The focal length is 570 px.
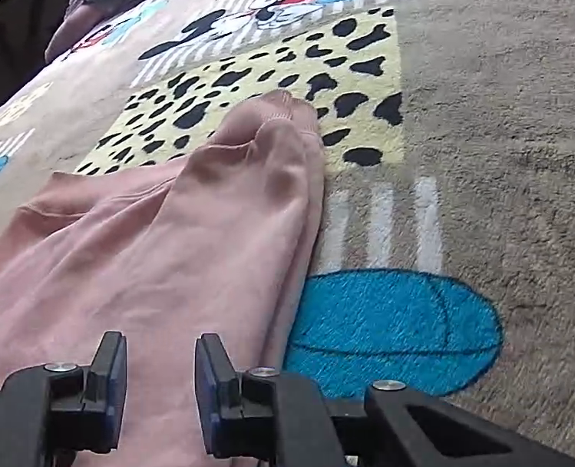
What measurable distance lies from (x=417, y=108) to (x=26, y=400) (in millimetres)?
307

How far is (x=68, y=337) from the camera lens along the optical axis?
0.918 ft

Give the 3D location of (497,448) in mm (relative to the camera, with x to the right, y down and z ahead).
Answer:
(32, 31, 76)

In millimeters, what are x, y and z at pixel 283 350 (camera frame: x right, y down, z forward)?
(-1, 45, 221)

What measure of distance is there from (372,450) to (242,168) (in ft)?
0.800

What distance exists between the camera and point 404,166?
0.301 m

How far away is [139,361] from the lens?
0.226 metres

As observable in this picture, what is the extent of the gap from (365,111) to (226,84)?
0.621 ft

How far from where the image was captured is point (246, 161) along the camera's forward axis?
32.0cm

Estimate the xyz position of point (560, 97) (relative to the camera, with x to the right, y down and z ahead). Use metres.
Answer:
(0.158, -0.073, 0.293)

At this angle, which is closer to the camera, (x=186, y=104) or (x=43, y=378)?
(x=43, y=378)

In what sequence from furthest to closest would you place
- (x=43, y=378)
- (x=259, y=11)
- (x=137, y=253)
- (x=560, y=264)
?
1. (x=259, y=11)
2. (x=137, y=253)
3. (x=560, y=264)
4. (x=43, y=378)

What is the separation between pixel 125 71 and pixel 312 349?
1.954 ft

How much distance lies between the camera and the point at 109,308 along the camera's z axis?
284mm

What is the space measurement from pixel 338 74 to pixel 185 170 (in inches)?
6.25

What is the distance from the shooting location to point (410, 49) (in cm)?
40.8

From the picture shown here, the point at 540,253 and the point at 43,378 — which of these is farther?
the point at 540,253

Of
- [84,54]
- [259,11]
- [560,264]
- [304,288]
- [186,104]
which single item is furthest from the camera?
[84,54]

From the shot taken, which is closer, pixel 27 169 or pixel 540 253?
pixel 540 253

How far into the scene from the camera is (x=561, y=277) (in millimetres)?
201

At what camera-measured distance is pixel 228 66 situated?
0.549 meters

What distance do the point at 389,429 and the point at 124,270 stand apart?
0.808 feet

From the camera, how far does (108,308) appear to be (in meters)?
0.284
